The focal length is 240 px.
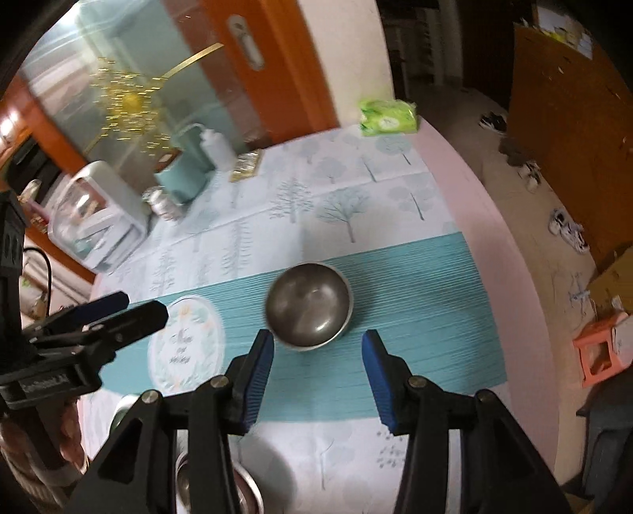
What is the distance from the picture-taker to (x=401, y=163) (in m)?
0.43

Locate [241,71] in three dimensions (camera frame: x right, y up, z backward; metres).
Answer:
(-0.178, 0.474, -0.403)

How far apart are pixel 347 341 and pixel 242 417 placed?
249 millimetres

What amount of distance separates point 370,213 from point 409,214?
0.213ft

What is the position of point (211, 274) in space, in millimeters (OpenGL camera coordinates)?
(-199, -5, -425)

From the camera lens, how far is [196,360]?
0.35m

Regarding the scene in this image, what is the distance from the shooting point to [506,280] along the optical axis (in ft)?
0.89

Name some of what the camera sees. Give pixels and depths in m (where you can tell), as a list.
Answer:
- clear plastic box (99, 218)
- green wipes pack (388, 112): 0.450 m
- round printed emblem (185, 348): 0.366 m

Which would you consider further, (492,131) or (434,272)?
(492,131)

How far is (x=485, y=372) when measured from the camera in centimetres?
23.0

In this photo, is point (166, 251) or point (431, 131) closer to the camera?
point (431, 131)

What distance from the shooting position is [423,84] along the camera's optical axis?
6.778 feet

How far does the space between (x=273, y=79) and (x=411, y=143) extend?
13.99 inches

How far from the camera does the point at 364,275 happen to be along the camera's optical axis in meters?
0.34

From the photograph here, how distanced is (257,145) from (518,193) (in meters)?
1.57

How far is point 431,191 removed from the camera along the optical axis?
1.238 feet

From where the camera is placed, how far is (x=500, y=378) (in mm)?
219

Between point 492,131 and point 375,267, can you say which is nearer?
point 375,267
